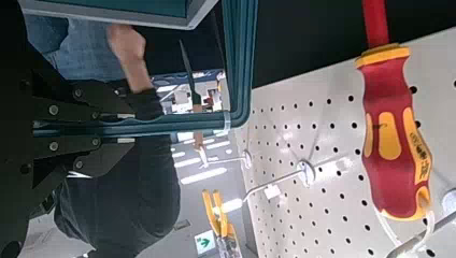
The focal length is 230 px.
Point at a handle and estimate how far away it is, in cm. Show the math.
Position in the image: (396, 155)
Edge pixels: (373, 49), (410, 219)
Apparent span = sqrt((410 - 373)^2 + (219 - 49)^2) = 174 px
Real span: about 9.6 cm
Depth = focal length * real span / apparent span = 230 * 9.6 / 174 = 12.7 cm
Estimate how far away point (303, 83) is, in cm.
30.1
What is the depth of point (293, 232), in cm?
39.2
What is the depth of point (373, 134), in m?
0.132
